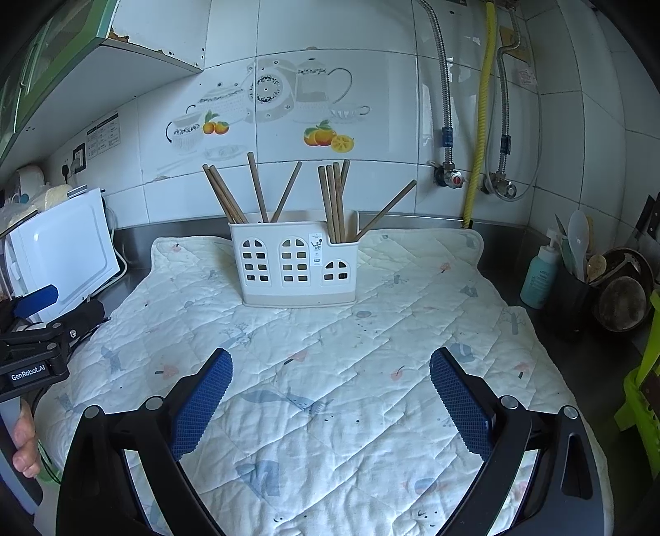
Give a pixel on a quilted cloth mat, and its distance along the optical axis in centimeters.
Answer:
(330, 371), 29.0 centimeters

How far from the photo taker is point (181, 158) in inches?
18.28

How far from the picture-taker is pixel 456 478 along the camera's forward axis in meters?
0.156

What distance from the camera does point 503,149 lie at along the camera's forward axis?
382mm

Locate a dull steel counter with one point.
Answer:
(578, 371)

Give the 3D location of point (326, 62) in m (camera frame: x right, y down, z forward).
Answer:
(-0.005, -0.433, 0.366)

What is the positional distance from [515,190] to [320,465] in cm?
55.5

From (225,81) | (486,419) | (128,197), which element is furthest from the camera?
(128,197)

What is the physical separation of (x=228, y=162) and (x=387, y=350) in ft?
1.574

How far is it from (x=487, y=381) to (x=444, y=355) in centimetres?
23.3

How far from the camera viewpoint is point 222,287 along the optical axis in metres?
0.466

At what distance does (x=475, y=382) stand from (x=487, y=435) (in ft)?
0.078

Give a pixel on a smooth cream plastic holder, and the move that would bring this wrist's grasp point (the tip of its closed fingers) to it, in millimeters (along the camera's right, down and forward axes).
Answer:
(294, 264), offset (-52, -61, 247)

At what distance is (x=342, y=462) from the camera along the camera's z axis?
0.188 m

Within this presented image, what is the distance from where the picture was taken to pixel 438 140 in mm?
432

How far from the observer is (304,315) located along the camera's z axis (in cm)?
39.1

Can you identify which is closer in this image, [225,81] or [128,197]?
[225,81]

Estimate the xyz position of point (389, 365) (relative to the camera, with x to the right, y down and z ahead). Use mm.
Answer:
(74, 105, 296)

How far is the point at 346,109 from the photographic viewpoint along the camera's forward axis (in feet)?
1.368

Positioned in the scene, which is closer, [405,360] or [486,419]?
[486,419]
